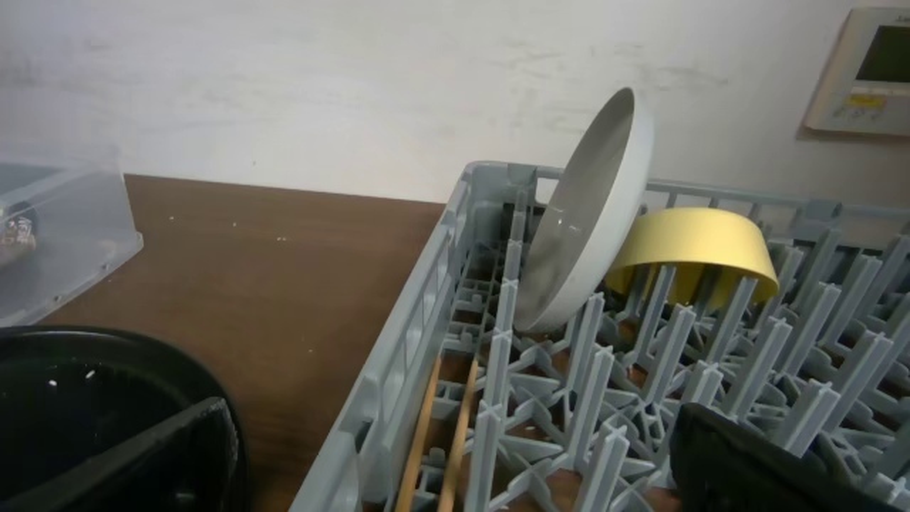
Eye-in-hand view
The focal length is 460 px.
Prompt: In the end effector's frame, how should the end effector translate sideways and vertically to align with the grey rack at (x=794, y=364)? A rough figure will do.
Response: Right by 26 cm, then down by 15 cm

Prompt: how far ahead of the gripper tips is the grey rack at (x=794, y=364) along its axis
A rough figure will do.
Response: Approx. 21 cm

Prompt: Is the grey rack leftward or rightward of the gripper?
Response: Right

